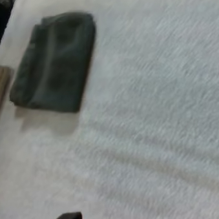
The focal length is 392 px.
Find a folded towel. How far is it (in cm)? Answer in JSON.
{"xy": [56, 61], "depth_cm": 59.9}
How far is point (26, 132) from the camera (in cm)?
63.2
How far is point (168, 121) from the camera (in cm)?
48.4
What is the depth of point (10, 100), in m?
0.636
